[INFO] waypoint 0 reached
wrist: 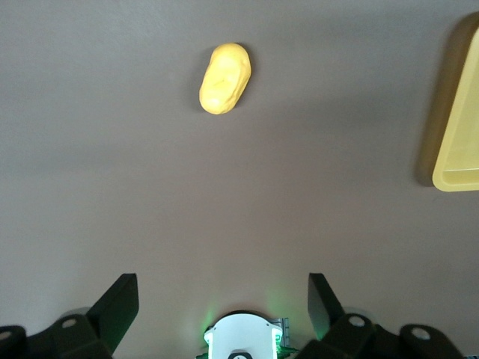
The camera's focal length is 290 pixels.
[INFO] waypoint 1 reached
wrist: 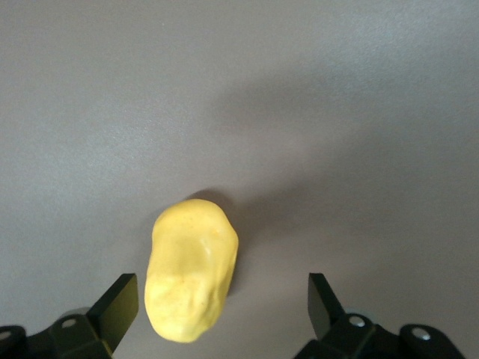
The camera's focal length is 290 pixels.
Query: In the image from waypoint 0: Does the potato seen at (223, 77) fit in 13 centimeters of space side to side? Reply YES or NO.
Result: YES
